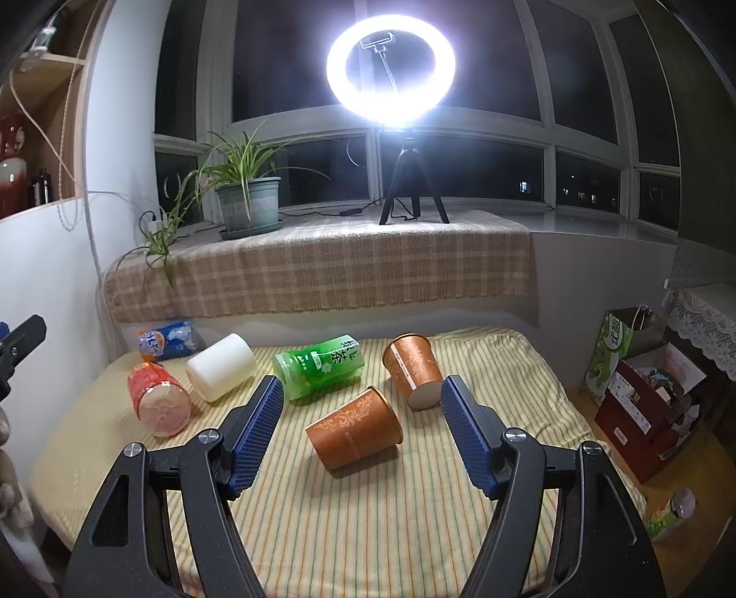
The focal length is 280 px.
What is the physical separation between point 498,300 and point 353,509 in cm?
44.4

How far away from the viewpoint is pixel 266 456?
0.277 metres

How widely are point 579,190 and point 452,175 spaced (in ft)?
2.530

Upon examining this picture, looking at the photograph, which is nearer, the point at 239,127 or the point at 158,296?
the point at 158,296

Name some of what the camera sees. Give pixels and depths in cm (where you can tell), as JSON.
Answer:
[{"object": "striped cloth", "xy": [368, 515], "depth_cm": 20.8}, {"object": "green bag", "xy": [612, 359]}, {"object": "green cup", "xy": [317, 368], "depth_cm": 35.9}, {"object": "red cup", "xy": [158, 398], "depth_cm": 27.2}, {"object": "white cup", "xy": [220, 366], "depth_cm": 35.5}]

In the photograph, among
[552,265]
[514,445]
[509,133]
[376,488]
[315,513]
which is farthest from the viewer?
[509,133]

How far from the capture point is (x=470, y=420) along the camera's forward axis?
3.23 inches

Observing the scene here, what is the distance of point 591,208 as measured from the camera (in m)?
1.137

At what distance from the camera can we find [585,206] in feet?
3.727

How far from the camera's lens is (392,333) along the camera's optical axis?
52.1 centimetres

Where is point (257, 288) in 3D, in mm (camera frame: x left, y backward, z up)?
(187, -478, 30)

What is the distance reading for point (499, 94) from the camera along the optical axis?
95.5cm

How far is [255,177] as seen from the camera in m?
0.521

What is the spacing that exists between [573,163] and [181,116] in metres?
1.897

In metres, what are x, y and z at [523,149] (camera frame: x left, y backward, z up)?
(-0.780, -1.060, 0.759)

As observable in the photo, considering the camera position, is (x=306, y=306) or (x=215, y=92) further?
(x=215, y=92)

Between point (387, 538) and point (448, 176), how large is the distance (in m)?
1.282

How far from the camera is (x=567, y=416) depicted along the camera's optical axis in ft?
0.891
